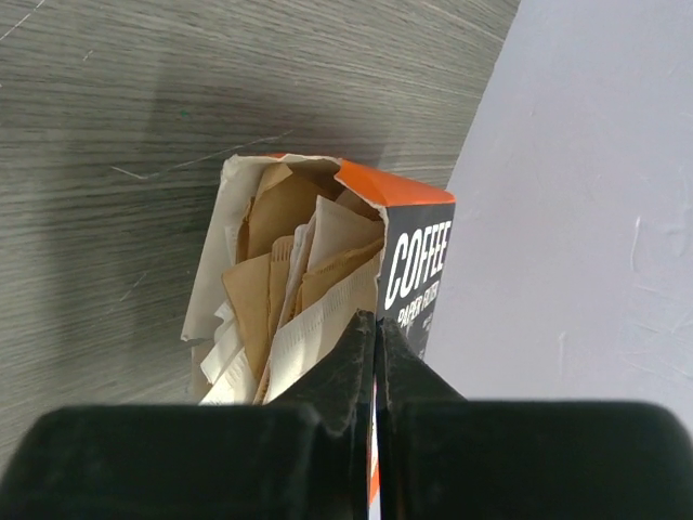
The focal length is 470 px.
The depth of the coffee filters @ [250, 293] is 16.5 cm.
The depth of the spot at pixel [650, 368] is 31.8 cm.
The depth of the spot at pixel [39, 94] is 13.5 cm.
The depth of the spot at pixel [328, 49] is 20.1 cm.
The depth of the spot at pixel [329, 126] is 22.6 cm.
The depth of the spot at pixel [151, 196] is 17.6 cm.
